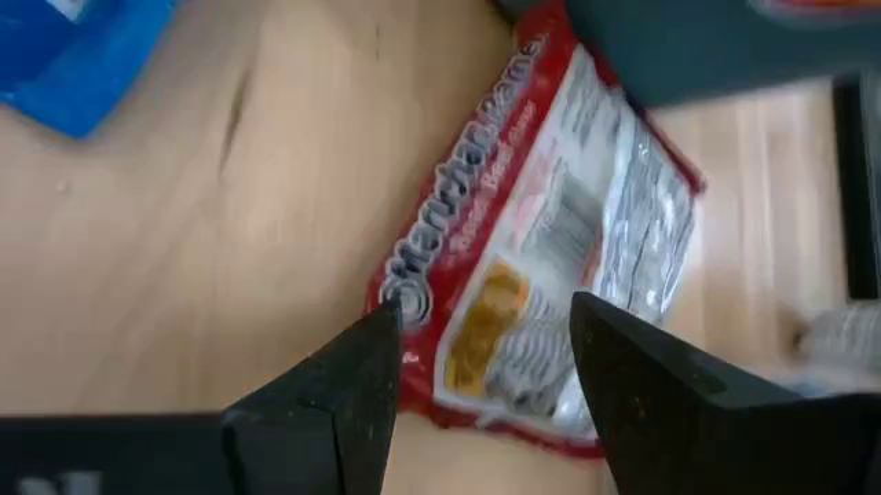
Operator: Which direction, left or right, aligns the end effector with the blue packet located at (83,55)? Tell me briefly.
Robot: Left for the blue packet located at (83,55).
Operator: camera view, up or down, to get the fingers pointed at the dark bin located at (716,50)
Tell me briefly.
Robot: Up, in its own frame.
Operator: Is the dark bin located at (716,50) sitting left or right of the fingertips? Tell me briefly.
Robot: Right for the dark bin located at (716,50).
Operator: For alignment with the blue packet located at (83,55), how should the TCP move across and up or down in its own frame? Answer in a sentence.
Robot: Go 0.086 m to the left and 0.061 m up.
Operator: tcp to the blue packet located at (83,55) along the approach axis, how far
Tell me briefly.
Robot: 0.005 m.
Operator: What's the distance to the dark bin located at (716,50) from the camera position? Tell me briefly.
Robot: Around 0.149 m.
